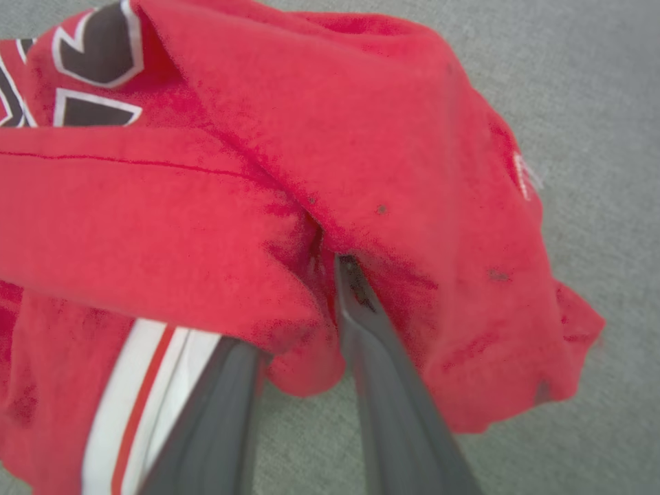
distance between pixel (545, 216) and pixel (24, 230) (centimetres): 19
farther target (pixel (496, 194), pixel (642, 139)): pixel (642, 139)
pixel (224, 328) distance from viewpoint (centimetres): 8
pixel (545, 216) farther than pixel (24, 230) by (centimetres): 6
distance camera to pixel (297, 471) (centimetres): 12
